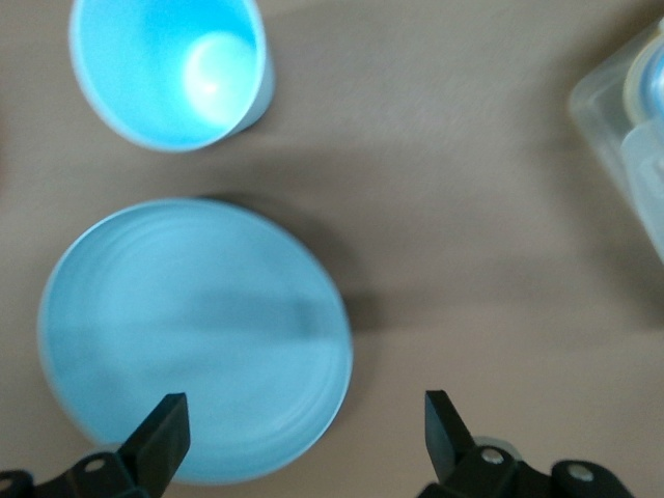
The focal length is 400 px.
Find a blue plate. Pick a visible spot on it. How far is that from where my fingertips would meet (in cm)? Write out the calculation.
Where the fingertips would meet: pixel (308, 396), depth ≈ 16.4 cm
Blue plate: pixel (190, 296), depth ≈ 27.3 cm
Forward = object depth - fingertip depth = 27.3 - 16.4 = 10.9 cm
Right of the fingertips ≈ -8.8 cm
Down from the fingertips ≈ -2.9 cm
Total distance = √(forward² + right² + down²) = √(10.9² + (-8.8)² + (-2.9)²) = 14.3 cm
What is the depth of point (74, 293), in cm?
27.0
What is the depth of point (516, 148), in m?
0.243
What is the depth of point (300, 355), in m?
0.280
